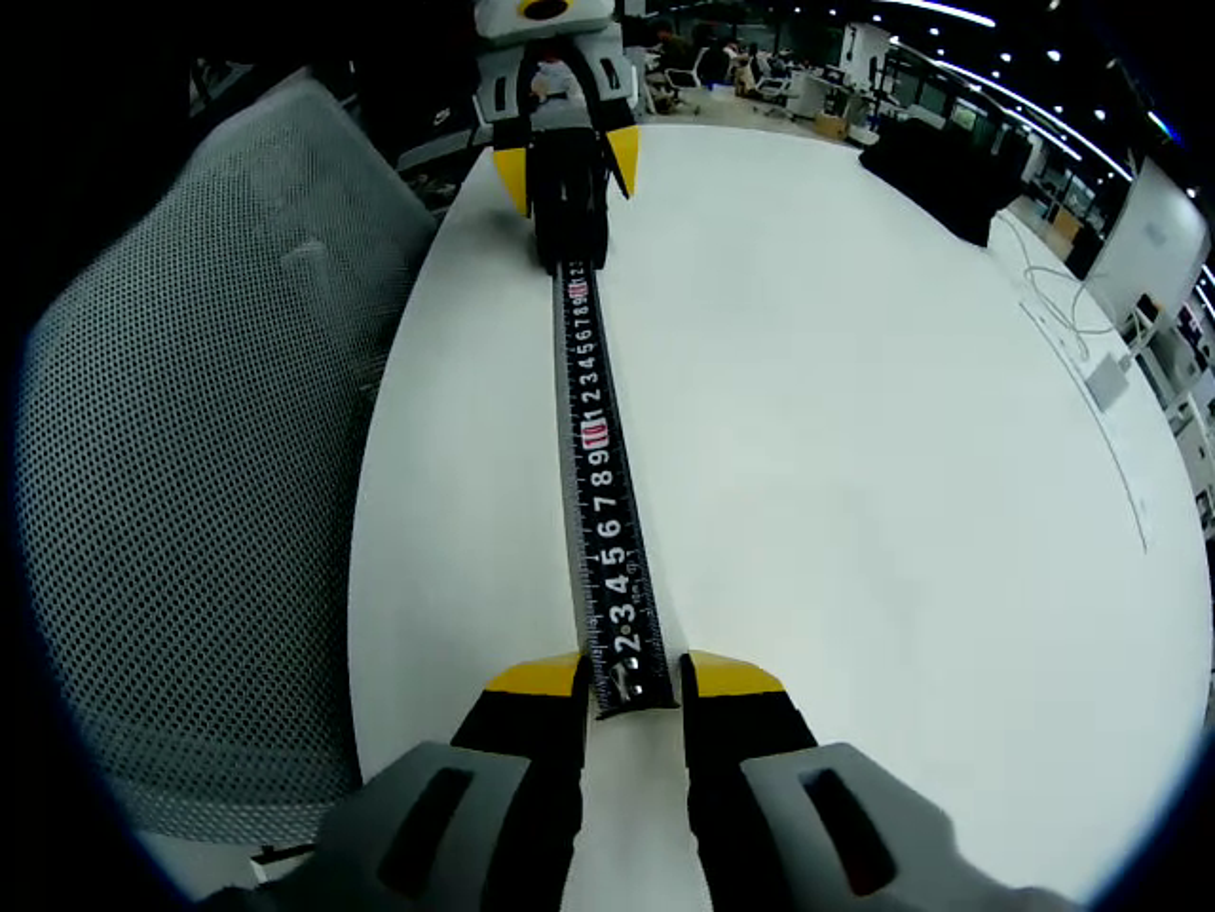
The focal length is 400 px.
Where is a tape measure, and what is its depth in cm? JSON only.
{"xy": [627, 650], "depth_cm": 11.6}
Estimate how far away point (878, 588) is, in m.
0.136
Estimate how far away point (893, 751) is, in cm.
10.2
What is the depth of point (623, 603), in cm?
12.7
